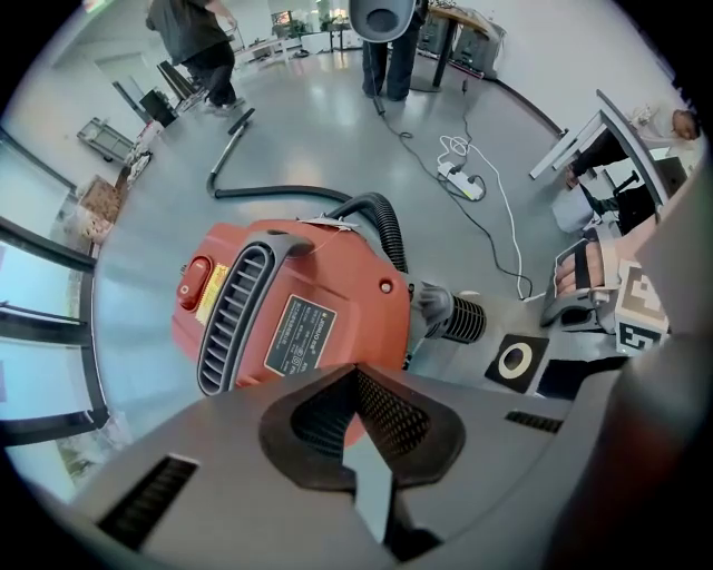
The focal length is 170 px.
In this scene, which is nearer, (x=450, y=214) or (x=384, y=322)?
(x=384, y=322)

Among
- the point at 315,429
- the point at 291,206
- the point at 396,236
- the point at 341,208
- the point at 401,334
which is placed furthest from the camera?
the point at 291,206

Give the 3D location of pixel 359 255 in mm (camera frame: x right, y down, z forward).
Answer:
(3, -22, 128)

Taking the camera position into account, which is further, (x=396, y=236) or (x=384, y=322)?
(x=396, y=236)

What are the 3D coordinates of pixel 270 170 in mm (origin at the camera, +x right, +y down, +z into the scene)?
(-376, -502, 625)

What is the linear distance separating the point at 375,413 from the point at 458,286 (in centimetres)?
57.3

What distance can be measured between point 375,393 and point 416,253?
54.1cm

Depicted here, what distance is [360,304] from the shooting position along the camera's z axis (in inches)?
4.57

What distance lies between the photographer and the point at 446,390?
68mm

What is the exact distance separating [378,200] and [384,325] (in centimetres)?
27.1

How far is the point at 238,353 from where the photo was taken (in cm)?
8.2

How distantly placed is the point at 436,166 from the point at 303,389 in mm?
936

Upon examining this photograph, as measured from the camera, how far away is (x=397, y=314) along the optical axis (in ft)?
0.377

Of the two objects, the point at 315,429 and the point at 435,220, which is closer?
the point at 315,429

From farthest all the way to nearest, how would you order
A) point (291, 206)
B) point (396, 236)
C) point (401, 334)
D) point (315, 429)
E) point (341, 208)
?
point (291, 206)
point (341, 208)
point (396, 236)
point (401, 334)
point (315, 429)

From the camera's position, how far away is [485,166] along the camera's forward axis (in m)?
0.680

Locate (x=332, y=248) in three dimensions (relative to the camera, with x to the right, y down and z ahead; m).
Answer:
(-0.018, -0.027, 0.130)

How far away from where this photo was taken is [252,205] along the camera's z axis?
1.884 feet

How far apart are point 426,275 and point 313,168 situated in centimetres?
62.6

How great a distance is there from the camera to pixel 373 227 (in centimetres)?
57.6

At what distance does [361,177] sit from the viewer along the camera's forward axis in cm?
62.3

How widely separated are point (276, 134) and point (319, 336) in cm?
110.9

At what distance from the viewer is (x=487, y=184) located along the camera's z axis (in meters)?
0.648
